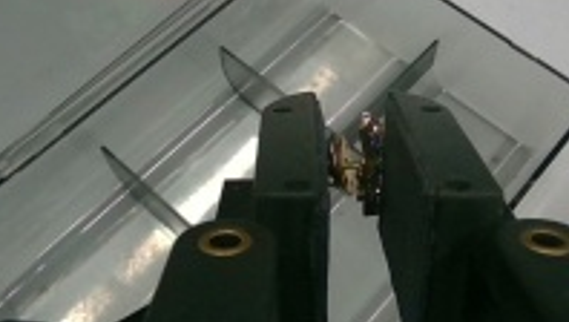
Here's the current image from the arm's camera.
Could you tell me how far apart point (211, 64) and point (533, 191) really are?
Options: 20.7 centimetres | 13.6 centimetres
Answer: 13.6 centimetres
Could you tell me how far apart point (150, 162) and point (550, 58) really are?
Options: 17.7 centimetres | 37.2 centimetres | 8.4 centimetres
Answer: 17.7 centimetres
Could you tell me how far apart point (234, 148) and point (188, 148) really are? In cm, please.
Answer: 1.8 centimetres
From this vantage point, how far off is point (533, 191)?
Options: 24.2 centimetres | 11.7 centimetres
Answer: 24.2 centimetres
